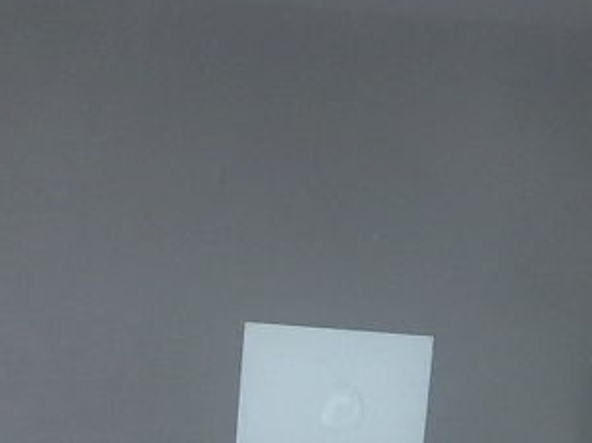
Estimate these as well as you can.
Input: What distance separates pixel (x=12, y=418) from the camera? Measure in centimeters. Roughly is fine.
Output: Around 22 cm
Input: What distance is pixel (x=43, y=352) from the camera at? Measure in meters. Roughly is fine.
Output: Around 0.22 m
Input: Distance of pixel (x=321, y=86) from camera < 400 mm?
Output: Yep
